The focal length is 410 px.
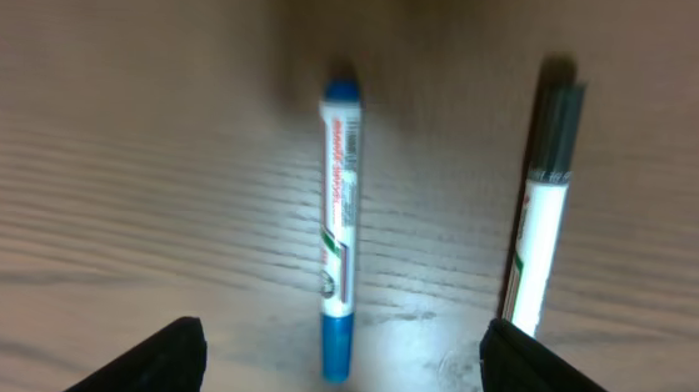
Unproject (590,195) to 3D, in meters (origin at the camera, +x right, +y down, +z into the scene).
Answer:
(0.102, 0.000, 0.173)

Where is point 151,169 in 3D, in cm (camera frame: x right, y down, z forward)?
(-8.8, -1.2, 17.8)

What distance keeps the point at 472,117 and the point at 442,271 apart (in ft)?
0.230

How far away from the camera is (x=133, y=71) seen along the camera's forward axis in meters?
0.165

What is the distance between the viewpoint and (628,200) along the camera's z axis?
173 mm

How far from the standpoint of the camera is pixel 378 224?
18.1 cm

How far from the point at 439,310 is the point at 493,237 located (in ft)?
0.143

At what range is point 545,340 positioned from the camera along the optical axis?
19.7cm

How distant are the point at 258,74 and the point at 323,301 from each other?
0.102 m

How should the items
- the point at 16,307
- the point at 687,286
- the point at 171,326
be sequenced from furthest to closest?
1. the point at 16,307
2. the point at 687,286
3. the point at 171,326

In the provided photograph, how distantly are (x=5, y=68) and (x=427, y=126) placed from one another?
0.586ft

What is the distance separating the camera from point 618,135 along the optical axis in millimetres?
165

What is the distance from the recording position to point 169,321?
0.204 m

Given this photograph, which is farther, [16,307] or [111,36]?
[16,307]

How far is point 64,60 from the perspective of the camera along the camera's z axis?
16.4cm

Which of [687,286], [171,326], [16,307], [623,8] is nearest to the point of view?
[171,326]

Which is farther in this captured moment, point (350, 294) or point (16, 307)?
point (16, 307)

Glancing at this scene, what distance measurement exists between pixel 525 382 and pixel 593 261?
133 mm

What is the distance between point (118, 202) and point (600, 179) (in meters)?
0.212

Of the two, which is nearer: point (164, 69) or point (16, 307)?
point (164, 69)

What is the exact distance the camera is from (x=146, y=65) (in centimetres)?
16.4

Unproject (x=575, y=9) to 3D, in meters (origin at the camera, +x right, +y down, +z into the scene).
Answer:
(0.084, -0.069, 0.151)

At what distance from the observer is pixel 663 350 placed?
196 millimetres
